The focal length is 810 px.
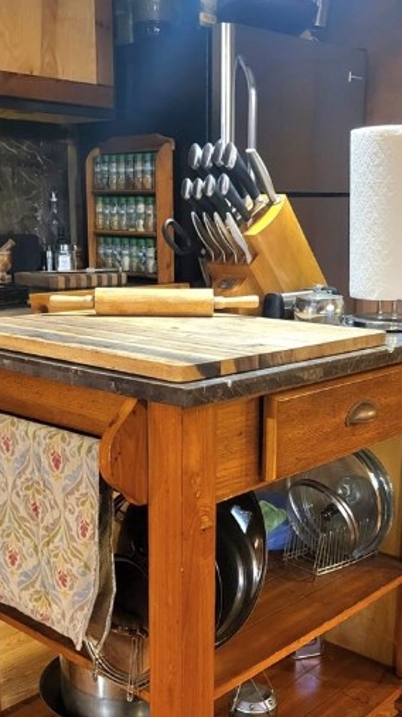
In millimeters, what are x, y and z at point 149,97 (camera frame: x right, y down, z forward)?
(-171, -861, 2757)

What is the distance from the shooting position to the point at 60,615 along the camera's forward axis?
107 cm

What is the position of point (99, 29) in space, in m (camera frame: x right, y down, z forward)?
(-0.33, -1.07, 2.74)

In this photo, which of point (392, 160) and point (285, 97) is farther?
point (285, 97)

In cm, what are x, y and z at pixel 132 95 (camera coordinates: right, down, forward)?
(-23, -89, 283)

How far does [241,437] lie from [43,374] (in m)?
0.27

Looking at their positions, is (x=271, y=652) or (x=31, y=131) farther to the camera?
(x=31, y=131)

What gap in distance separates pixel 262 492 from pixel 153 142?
1450 mm

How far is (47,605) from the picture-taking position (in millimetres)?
1093

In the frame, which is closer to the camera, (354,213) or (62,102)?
(354,213)

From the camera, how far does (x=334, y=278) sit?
3.03 metres

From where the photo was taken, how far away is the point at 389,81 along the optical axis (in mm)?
3067

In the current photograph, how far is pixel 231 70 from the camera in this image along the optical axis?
98.6 inches

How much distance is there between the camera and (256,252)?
1.57 m

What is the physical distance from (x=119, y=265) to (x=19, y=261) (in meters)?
0.36

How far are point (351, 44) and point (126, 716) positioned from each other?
8.82 ft

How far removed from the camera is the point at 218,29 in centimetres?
250

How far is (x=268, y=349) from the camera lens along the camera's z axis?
104cm

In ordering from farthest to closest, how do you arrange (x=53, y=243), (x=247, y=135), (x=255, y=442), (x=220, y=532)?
1. (x=53, y=243)
2. (x=247, y=135)
3. (x=220, y=532)
4. (x=255, y=442)

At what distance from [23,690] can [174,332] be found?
110 centimetres

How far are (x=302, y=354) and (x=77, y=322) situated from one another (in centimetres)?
38

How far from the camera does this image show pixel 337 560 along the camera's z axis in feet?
4.99

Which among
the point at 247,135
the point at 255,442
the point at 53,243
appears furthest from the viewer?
the point at 53,243
